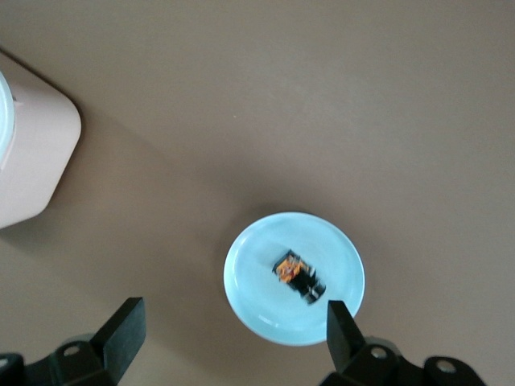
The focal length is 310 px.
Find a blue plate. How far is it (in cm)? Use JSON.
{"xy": [269, 307], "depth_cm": 43.1}
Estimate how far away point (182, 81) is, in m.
0.41
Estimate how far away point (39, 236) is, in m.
0.47
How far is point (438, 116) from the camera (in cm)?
37.1
